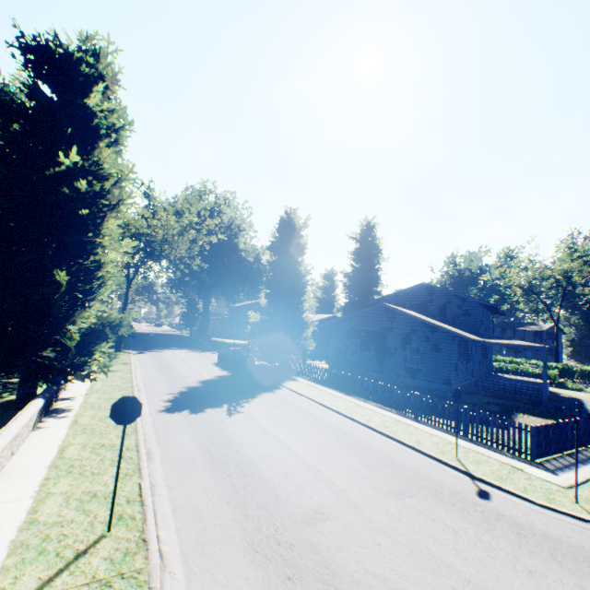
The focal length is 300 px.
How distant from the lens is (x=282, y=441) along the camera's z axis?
34.0ft

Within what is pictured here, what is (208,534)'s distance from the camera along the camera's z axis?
555cm

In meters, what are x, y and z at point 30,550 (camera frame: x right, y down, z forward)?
(-4.17, 4.04, 4.66)

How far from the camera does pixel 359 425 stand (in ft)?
42.9

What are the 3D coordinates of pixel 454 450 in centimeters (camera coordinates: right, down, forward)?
(587, 570, 1082)

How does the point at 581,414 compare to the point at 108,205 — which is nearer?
the point at 581,414

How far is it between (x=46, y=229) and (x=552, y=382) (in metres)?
48.2

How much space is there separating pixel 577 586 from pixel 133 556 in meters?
7.55

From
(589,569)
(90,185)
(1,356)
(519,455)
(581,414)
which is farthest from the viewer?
(90,185)

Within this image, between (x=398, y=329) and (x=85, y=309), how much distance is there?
20.2m

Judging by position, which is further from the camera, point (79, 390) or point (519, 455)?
point (79, 390)

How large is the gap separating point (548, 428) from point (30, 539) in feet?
50.9

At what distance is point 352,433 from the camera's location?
1188 centimetres

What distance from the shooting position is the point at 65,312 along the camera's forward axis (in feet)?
35.7

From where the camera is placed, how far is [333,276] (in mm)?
63781

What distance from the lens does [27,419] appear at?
8094 mm

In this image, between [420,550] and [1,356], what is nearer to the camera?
[420,550]

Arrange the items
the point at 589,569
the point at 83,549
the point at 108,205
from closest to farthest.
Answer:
the point at 83,549 → the point at 589,569 → the point at 108,205

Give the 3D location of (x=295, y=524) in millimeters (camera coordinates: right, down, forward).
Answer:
(9, 4702, 6055)

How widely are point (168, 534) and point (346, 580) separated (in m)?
3.25

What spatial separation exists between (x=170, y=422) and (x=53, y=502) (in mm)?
5352

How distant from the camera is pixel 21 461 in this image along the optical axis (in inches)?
285

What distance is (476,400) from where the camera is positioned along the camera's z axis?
21.6m
